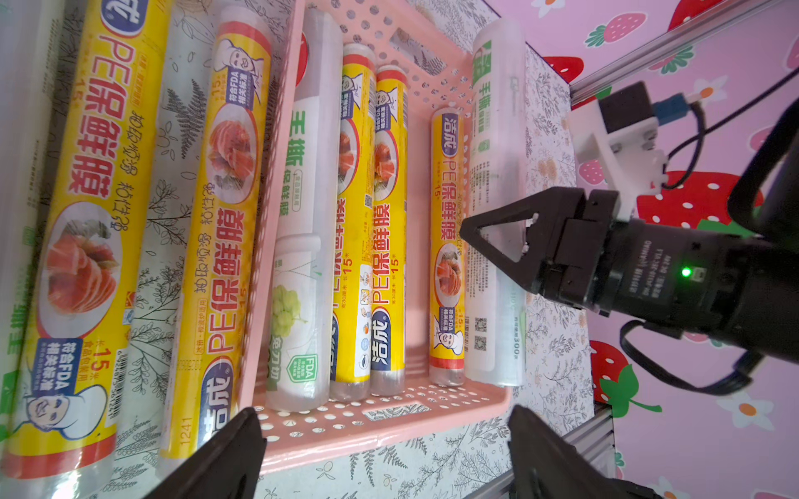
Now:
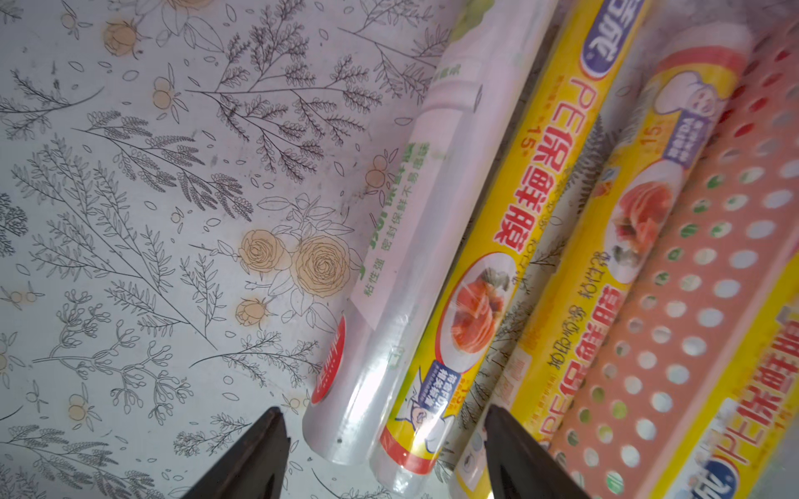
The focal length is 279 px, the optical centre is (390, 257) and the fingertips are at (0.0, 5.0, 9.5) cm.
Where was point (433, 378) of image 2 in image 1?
[43, 358]
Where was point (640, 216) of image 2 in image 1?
[225, 148]
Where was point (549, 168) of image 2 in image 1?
[107, 115]
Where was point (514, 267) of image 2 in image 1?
[107, 213]
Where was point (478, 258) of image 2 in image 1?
[59, 213]
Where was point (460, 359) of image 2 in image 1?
[71, 323]
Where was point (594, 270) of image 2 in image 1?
[206, 199]
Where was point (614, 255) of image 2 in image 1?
[217, 183]
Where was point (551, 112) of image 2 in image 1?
[89, 65]
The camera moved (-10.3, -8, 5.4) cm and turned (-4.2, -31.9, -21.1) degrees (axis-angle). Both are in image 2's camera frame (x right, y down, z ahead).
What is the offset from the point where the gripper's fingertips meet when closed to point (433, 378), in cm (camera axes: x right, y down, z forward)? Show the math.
Match in image 1: (43, 358)
Lens distortion: small
Corrected for the turn = (43, 358) rotated by (4.2, 31.9, 21.1) degrees = (287, 242)
Disparity in x = 287 − 433 = -146 px
Pixels from centre = 287 − 390 = -103 px
Depth = (focal length × move right − pixels from centre × move ahead) ÷ disparity = (279 × (-10.3) − (-103) × 5.4) ÷ (-146) = (-2873.7 − (-556.2)) ÷ (-146) = -2317.5 ÷ (-146) = 15.9 cm
Right of the camera ≈ 2.4 cm
Down from the camera ≈ 6.4 cm
Offset = (right, down, depth) − fingertips = (2.4, 6.4, 15.9) − (0.0, 5.0, 9.5) = (2.4, 1.4, 6.4) cm
If I closed now, would that point be between the fingertips? no
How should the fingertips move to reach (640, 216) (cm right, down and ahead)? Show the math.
Match in image 1: (225, 148)
Lens distortion: small
Corrected for the turn = (225, 148) rotated by (4.2, 31.9, 21.1) degrees = (439, 116)
Disparity in x = 439 − 640 = -201 px
Pixels from centre = 439 − 390 = 49 px
Depth = (focal length × move right − pixels from centre × move ahead) ÷ disparity = (279 × (-10.3) − 49 × 5.4) ÷ (-201) = (-2873.7 − 264.6) ÷ (-201) = -3138.3 ÷ (-201) = 15.6 cm
Right of the camera = (x − centre x) × depth ÷ focal length = (640 − 390) × 15.6 ÷ 279 = 14.0 cm
Down from the camera = (y − centre y) × depth ÷ focal length = (216 − 257) × 15.6 ÷ 279 = -2.3 cm
Offset = (right, down, depth) − fingertips = (14.0, -2.3, 15.6) − (0.0, 5.0, 9.5) = (14.0, -7.3, 6.1) cm
If I closed now, would that point be between the fingertips? no
